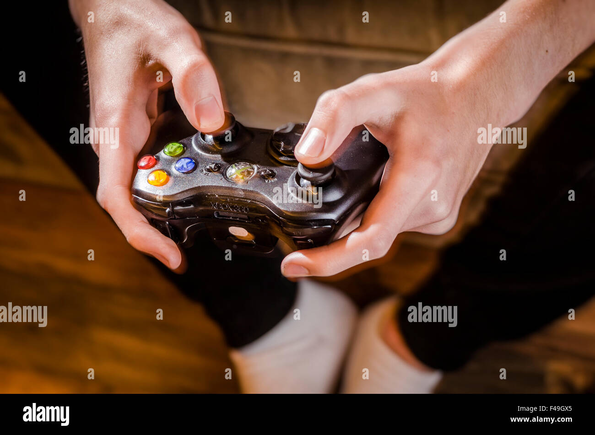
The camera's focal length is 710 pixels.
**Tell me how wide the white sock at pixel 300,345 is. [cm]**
The white sock at pixel 300,345 is approximately 7.2 centimetres in width.

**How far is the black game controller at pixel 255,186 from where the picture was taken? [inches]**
The camera sees the black game controller at pixel 255,186 at a depth of 15.5 inches.

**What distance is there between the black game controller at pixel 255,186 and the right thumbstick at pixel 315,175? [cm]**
The right thumbstick at pixel 315,175 lies at a distance from the black game controller at pixel 255,186 of about 3.6 centimetres.

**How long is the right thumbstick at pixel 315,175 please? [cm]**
The longest side of the right thumbstick at pixel 315,175 is approximately 1.9 centimetres.

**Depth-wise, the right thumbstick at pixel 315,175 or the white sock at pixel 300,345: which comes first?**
Checking the right thumbstick at pixel 315,175 against the white sock at pixel 300,345, the one with less depth is the right thumbstick.

